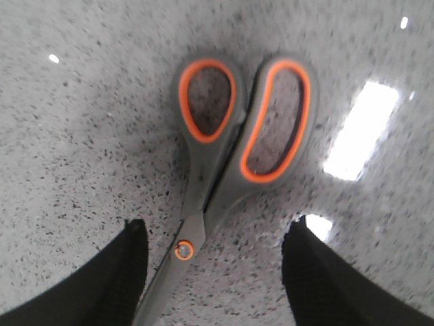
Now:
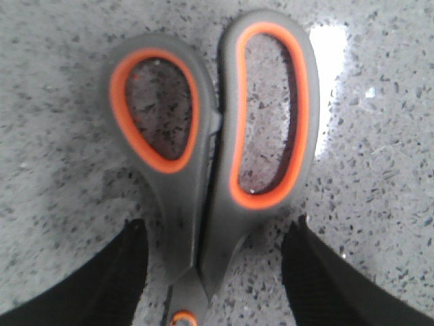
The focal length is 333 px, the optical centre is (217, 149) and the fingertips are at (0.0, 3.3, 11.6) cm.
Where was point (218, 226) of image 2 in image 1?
[225, 186]
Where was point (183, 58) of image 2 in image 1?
[232, 71]
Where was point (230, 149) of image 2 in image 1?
[246, 137]
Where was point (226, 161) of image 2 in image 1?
[241, 144]
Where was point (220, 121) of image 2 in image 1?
[245, 117]
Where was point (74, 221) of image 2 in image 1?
[131, 160]
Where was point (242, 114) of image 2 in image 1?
[261, 115]
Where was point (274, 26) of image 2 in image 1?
[297, 66]
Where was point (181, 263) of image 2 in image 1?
[194, 205]
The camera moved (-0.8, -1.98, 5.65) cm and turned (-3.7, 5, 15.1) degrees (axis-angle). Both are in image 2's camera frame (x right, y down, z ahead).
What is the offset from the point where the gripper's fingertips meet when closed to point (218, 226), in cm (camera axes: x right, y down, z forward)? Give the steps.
Same point in image 1: (225, 186)
Lens distortion: small
Corrected for the turn = (225, 186) rotated by (3.7, -5, -15.1) degrees = (203, 165)
Disparity in y = 165 - 226 = -61 px
Pixels from centre = 165 - 149 = 16 px
Depth = (focal length · move down - pixels from centre · move ahead) / disparity = (333 · (-1.98) - 16 · 5.65) / (-61) = (-659.34 - 90.4) / (-61) = -749.74 / (-61) = 12.3 cm
Right of the camera = (x - centre x) · depth / focal length = (218 - 217) · 12.3 / 333 = 0.0 cm
Down from the camera = (y - centre y) · depth / focal length = (226 - 149) · 12.3 / 333 = 2.8 cm
From the fingertips = (right, down, depth) - fingertips = (0.0, 2.8, 12.3) - (0.0, 3.3, 11.6) = (0.0, -0.5, 0.7) cm
Between the fingers? maybe
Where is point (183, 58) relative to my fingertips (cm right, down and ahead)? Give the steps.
Same point in image 1: (232, 71)
Lens distortion: small
Corrected for the turn = (232, 71) rotated by (3.7, -5, -15.1) degrees = (179, 51)
Disparity in y = 51 - 58 = -7 px, too small to triangulate
Estimated depth ≈ 11.7 cm
Right of the camera = (x - centre x) · depth / focal length = (183 - 217) · 11.7 / 333 = -1.2 cm
Down from the camera = (y - centre y) · depth / focal length = (58 - 149) · 11.7 / 333 = -3.2 cm
From the fingertips = (right, down, depth) - fingertips = (-1.2, -3.2, 11.7) - (0.0, 3.3, 11.6) = (-1.2, -6.5, 0.1) cm
Between the fingers? no
